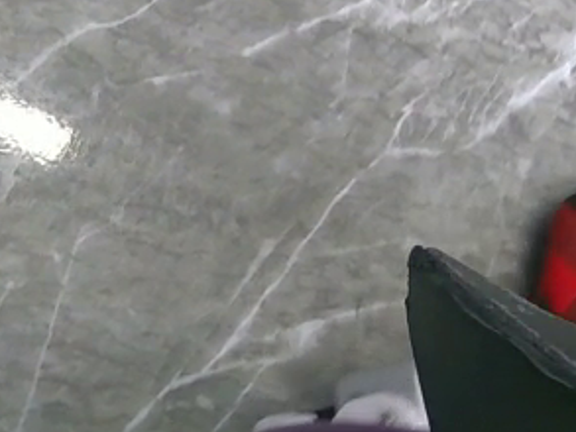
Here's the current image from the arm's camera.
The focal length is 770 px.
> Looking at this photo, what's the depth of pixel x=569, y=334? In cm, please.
10.3
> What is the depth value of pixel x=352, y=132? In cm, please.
36.5
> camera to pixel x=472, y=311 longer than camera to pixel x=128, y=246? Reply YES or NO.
NO
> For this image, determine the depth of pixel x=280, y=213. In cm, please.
35.2
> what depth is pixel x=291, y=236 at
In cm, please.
35.4
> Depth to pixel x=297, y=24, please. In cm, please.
35.5
